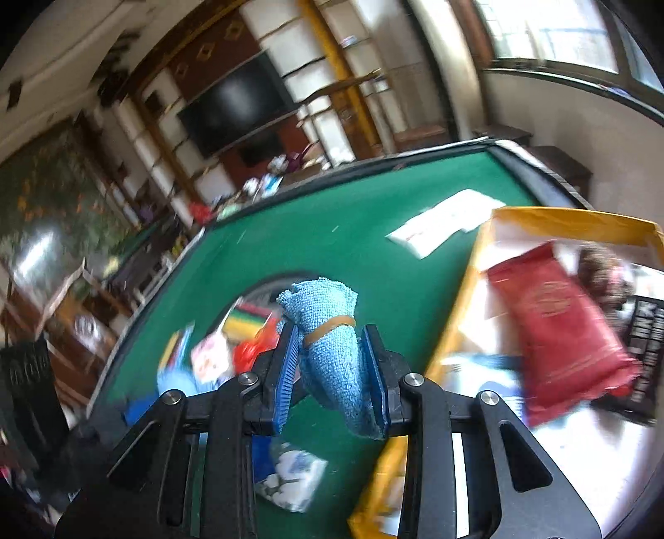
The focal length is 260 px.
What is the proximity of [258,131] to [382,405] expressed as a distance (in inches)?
101.77

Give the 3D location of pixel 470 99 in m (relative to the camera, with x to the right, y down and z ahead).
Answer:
(1.029, -1.235, 1.310)

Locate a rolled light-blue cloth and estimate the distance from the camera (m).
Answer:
(332,353), 0.100 m

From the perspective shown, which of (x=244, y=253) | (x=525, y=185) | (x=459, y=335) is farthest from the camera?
(x=244, y=253)

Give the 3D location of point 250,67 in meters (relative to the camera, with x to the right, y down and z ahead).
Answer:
(-0.683, -1.815, 1.670)

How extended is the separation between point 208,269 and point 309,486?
494mm

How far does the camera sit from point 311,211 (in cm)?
51.7

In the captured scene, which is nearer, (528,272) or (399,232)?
(528,272)

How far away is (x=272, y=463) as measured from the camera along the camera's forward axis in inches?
6.06

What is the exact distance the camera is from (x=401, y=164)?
0.501m

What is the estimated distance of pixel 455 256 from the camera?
265 millimetres

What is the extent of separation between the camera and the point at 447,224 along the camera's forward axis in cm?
30.7

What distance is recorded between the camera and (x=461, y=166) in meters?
0.409

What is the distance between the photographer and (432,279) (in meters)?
0.258

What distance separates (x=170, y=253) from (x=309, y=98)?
6.499 feet

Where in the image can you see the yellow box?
(573, 224)

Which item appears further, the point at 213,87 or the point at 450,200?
the point at 213,87

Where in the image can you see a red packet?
(565,332)

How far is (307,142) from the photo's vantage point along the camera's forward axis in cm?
221.3

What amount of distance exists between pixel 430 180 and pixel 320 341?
0.409m
